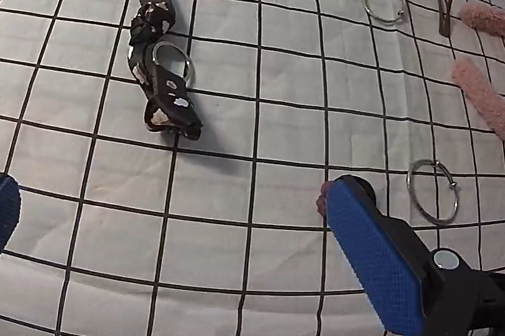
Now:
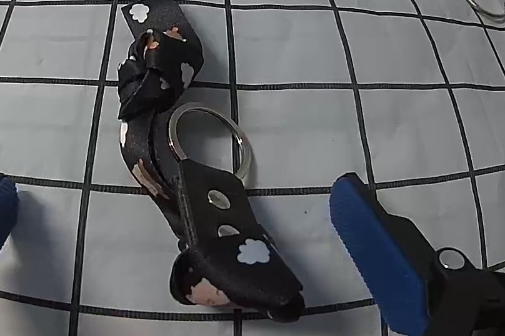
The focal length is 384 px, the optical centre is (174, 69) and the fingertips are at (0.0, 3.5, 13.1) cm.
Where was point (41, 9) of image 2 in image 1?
out of view
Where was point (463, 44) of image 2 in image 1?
[347, 35]
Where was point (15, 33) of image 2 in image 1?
out of view
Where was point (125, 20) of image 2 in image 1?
out of view
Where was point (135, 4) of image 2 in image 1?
out of view
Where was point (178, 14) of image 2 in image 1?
out of view
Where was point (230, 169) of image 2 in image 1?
[181, 75]
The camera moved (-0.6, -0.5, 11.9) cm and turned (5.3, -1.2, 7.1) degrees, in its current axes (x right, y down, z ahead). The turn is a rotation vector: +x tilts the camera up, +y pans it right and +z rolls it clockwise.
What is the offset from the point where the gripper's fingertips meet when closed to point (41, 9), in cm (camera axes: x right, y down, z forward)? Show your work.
Match in image 1: out of view, so can't triangulate
Depth ≈ 15.4 cm
Right of the camera ≈ -5.6 cm
Down from the camera ≈ -2.5 cm
Offset = (right, down, depth) - fingertips = (-5.6, -2.5, 15.4) - (0.0, 3.5, 13.1) = (-5.6, -6.0, 2.3) cm
Would closing now pinch that exact spot? no
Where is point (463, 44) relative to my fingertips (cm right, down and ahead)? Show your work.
Match in image 1: (347, 35)
Lens distortion: too large to triangulate
Depth ≈ 14.4 cm
Right of the camera ≈ 13.8 cm
Down from the camera ≈ -1.2 cm
Offset = (right, down, depth) - fingertips = (13.8, -1.2, 14.4) - (0.0, 3.5, 13.1) = (13.8, -4.7, 1.3) cm
Would closing now pinch that exact spot? no
